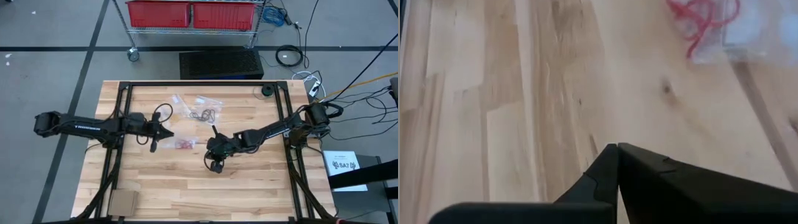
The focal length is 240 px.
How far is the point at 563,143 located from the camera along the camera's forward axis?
203 millimetres

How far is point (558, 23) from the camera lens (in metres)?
0.25

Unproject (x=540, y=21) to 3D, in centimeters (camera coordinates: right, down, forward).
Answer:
(-6.3, -9.8, 25.5)

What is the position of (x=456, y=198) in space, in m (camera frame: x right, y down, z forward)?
(-0.132, 0.080, 0.216)

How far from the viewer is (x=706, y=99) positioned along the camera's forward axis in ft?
0.59

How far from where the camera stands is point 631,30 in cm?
21.7

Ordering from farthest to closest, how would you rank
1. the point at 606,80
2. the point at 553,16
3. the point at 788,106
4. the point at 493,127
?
the point at 553,16 > the point at 493,127 > the point at 606,80 > the point at 788,106

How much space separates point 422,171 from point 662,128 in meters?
0.24

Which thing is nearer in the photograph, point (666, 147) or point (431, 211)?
point (666, 147)

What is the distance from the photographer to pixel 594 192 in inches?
2.52

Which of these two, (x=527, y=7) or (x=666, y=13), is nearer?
(x=666, y=13)

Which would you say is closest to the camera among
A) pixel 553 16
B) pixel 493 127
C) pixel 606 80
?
pixel 606 80

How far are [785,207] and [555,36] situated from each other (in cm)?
23.7

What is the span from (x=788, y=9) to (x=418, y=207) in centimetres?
36.3

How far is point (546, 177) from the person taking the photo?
197 mm

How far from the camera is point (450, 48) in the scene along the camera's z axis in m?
0.29

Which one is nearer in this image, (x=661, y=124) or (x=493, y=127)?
(x=661, y=124)

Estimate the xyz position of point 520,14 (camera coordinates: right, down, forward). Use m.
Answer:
(-0.089, -0.110, 0.268)

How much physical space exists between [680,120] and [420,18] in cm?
37.1

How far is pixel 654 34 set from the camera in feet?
0.69

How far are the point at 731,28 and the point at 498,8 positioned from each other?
252 mm

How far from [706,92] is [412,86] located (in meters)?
0.33

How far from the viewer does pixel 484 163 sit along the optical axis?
0.22 meters
